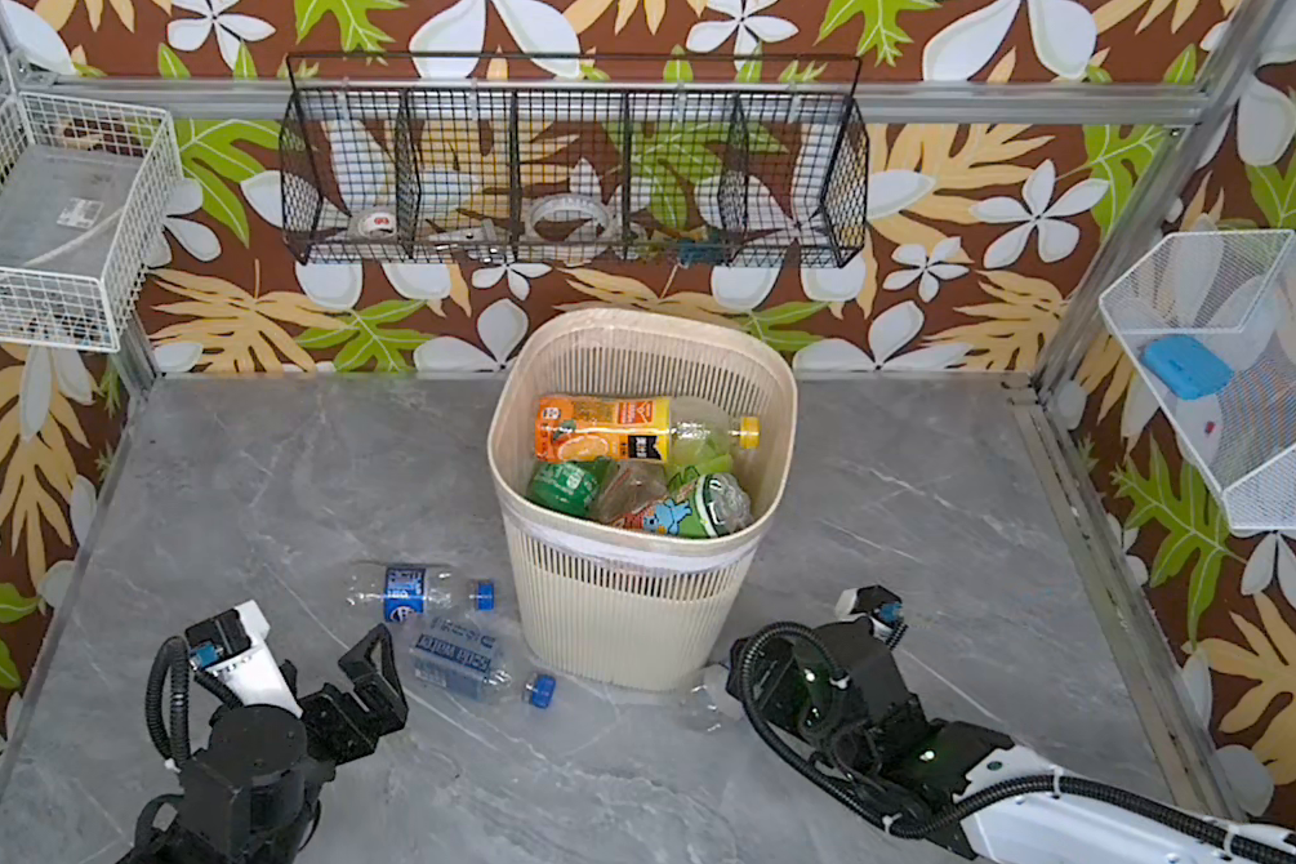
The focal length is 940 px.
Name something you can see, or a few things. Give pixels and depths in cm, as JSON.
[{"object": "green bottle yellow cap", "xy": [568, 485], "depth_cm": 89.2}, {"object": "soda water bottle blue cap", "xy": [459, 657], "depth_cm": 92.0}, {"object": "blue item in right basket", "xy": [1193, 370], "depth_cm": 87.5}, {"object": "cream slatted plastic bin", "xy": [622, 628], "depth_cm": 93.7}]
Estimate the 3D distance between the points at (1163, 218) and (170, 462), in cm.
117.0
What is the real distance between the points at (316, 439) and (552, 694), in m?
0.458
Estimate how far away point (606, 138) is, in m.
0.961
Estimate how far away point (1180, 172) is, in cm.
99.1
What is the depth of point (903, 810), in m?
0.633
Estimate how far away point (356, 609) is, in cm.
96.5
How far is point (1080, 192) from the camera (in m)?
1.043
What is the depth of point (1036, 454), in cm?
117.5
